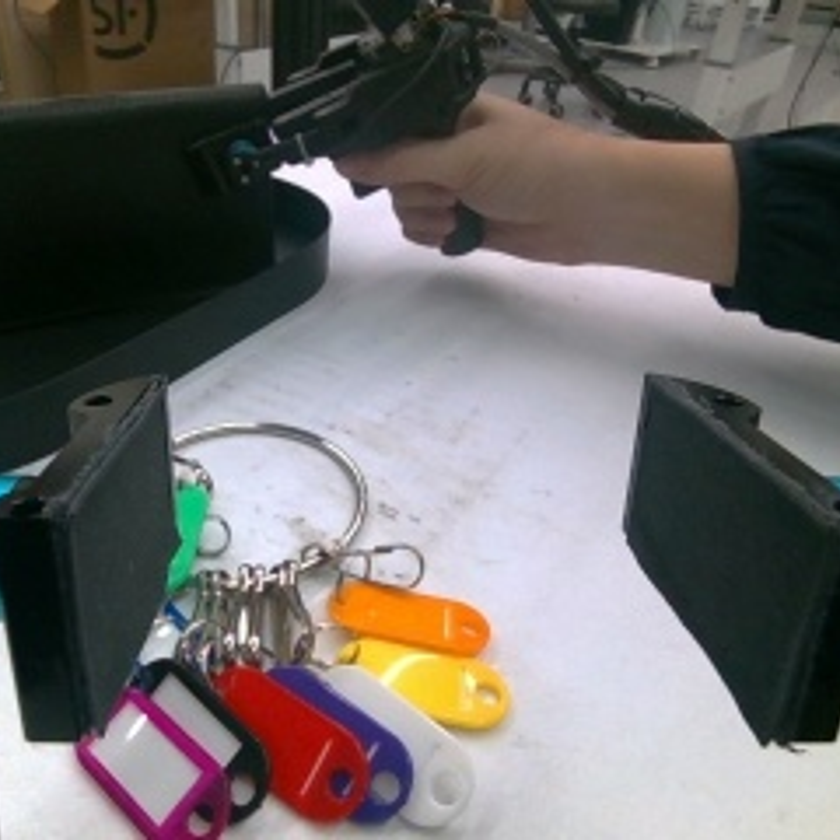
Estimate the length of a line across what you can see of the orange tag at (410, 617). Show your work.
Real size ~ 4.7 cm
Edges: (330, 601), (488, 634)
Size in the image = sqrt((488 - 330)**2 + (634 - 601)**2) = 161 px
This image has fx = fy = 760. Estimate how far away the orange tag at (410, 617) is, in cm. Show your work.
Distance from the camera = focal length * real size / size in the image = 760 * 4.7 / 161 = 22.2 cm
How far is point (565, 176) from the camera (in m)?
0.35
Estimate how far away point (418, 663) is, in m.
0.21
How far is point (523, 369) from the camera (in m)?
0.35
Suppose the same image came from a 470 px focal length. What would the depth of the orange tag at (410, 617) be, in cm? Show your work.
Distance from the camera = focal length * real size / size in the image = 470 * 4.7 / 161 = 13.7 cm
